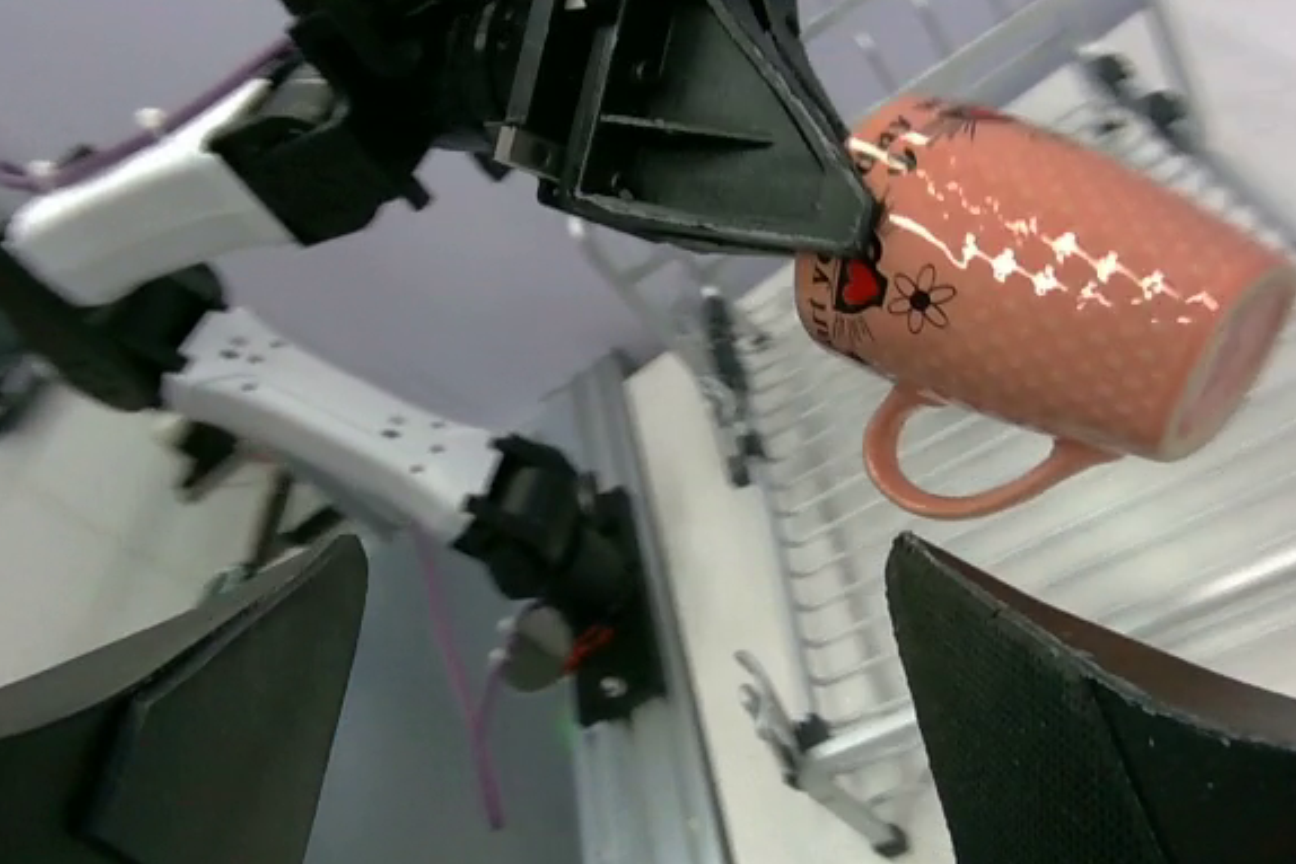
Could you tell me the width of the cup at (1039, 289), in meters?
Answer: Approximately 0.081 metres.
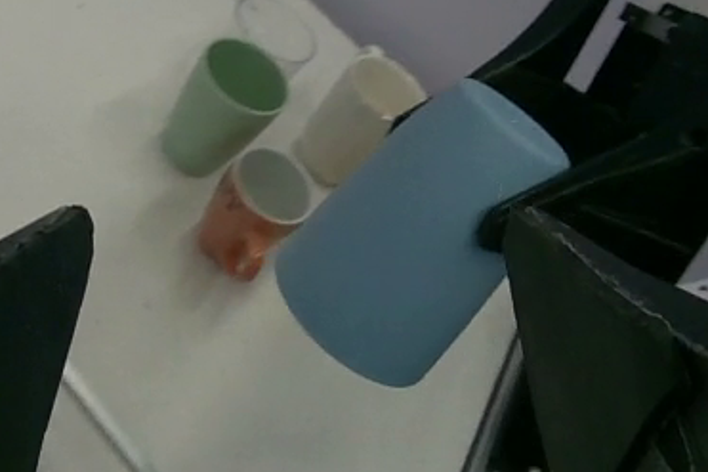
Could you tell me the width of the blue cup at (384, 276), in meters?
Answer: Approximately 0.066 metres.
